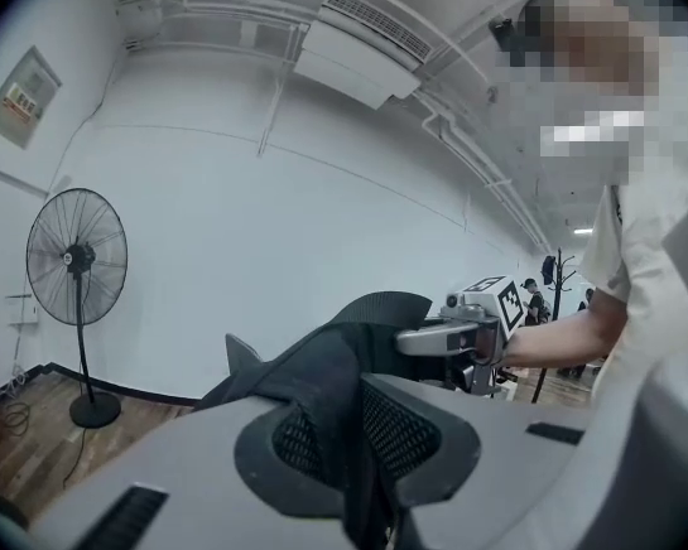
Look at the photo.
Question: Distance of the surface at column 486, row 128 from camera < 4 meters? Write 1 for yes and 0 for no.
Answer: 1

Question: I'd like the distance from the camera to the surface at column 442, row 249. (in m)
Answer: 2.18 meters

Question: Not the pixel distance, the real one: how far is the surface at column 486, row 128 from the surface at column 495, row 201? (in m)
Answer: 1.69 meters

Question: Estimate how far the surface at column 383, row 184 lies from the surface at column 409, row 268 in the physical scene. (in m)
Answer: 0.90 meters

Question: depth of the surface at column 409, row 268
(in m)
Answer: 1.95 meters

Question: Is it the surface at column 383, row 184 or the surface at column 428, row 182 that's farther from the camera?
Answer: the surface at column 428, row 182

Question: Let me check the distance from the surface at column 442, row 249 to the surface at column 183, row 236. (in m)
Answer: 2.57 meters

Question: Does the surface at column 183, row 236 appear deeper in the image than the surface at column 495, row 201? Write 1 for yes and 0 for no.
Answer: 0

